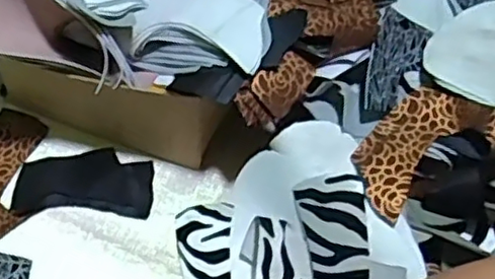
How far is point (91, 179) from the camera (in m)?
0.58
